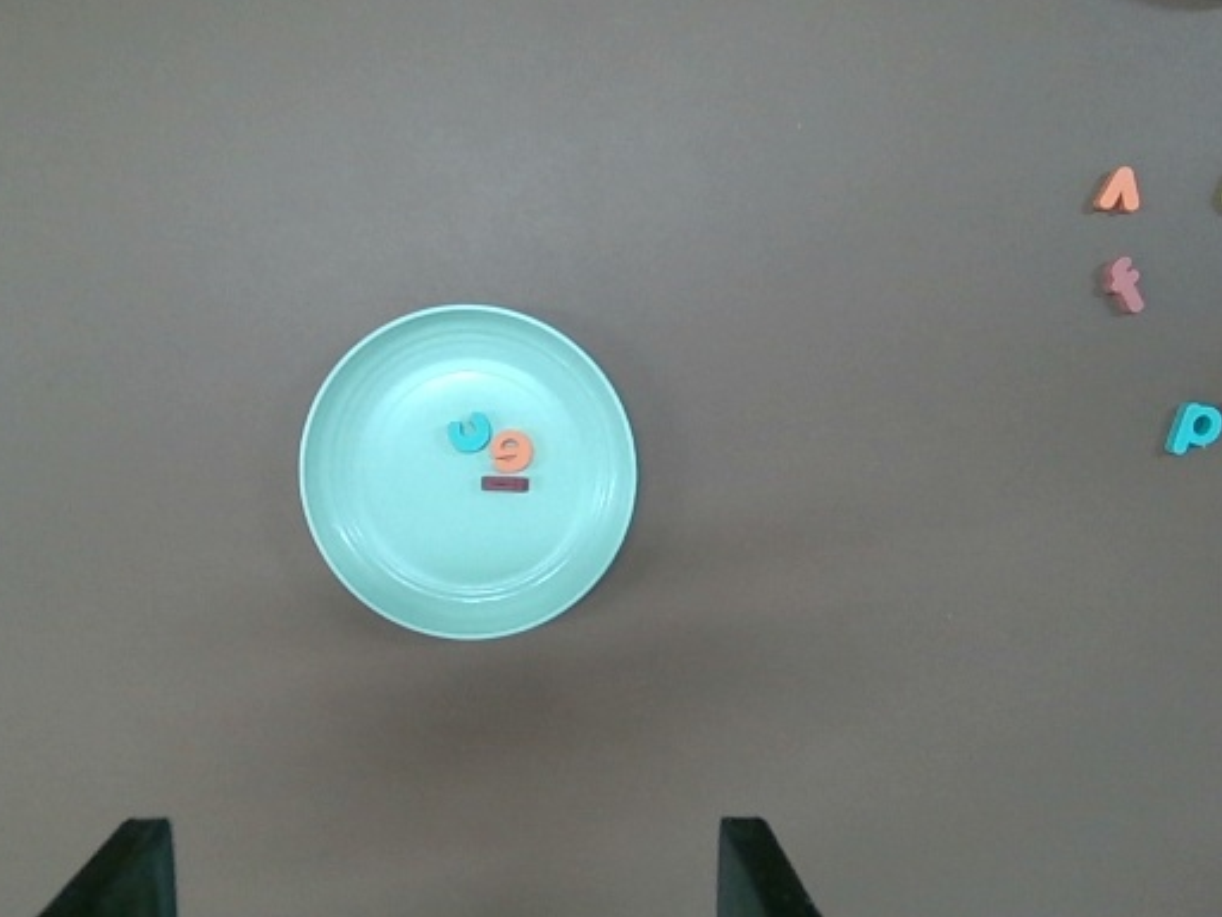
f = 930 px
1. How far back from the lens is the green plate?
22.2 inches
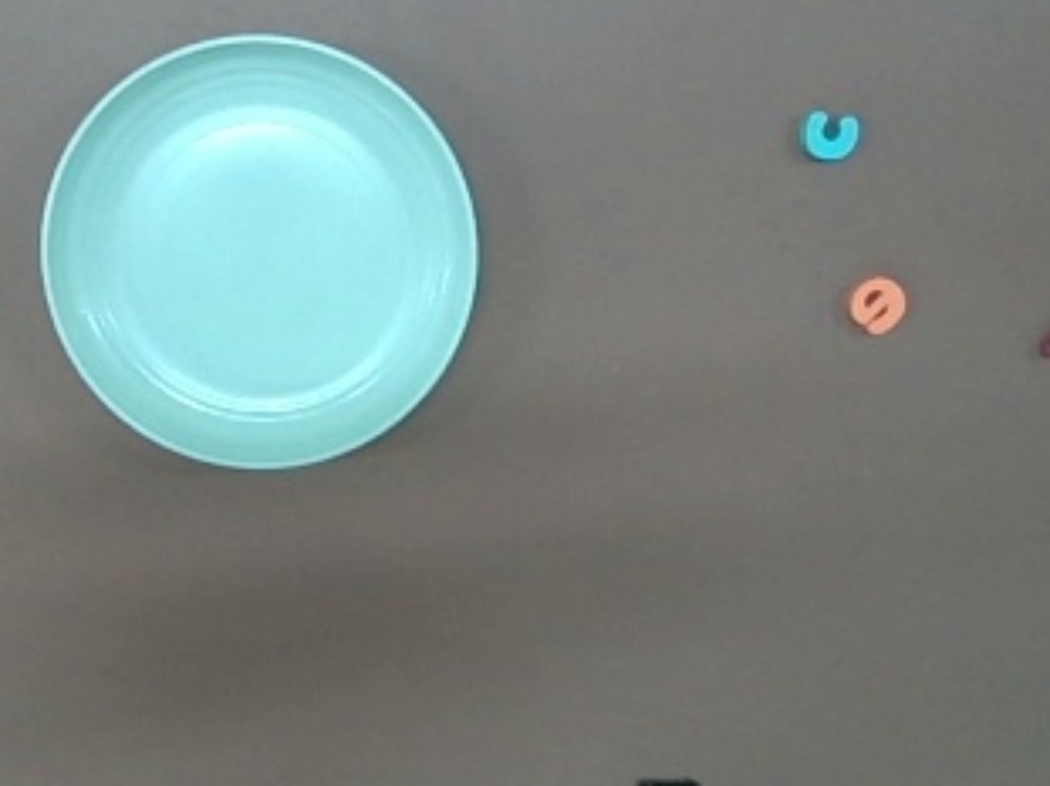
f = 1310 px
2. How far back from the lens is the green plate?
24.0 inches
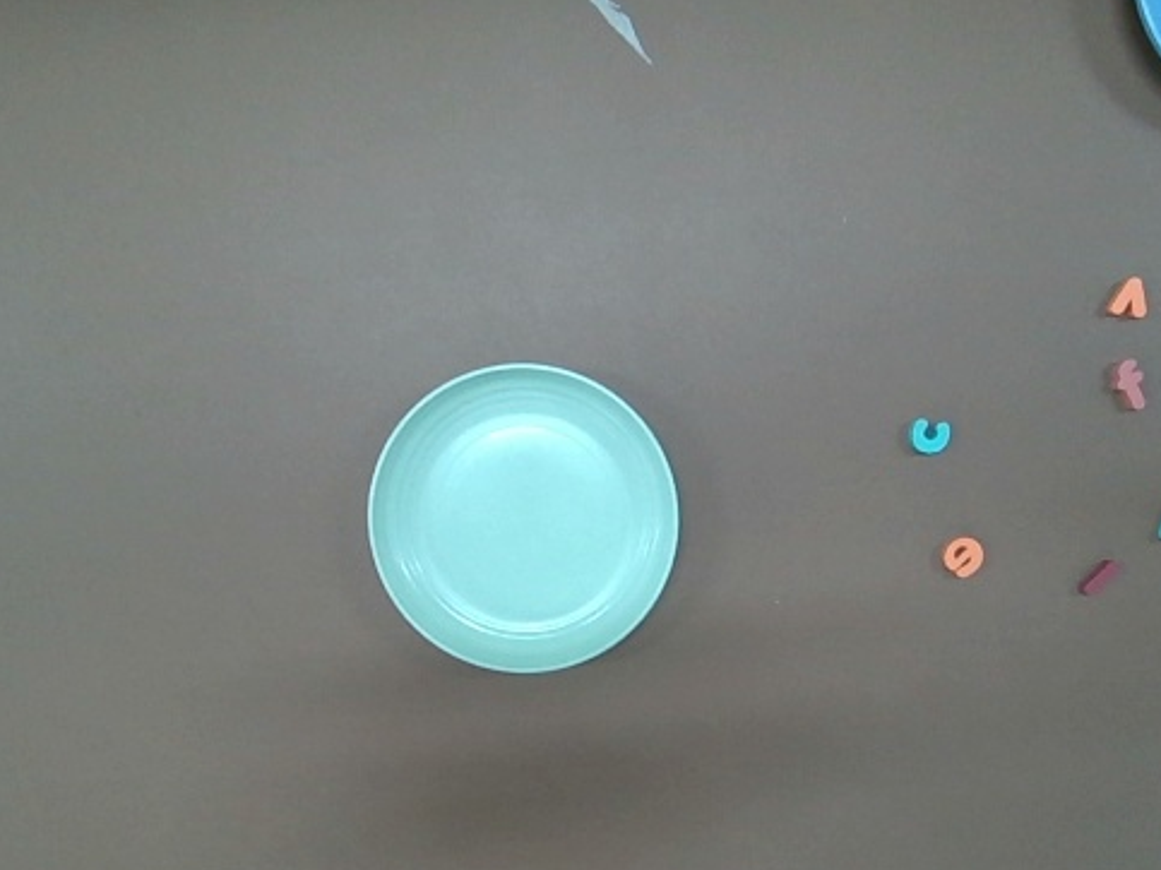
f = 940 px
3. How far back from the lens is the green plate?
23.9 inches
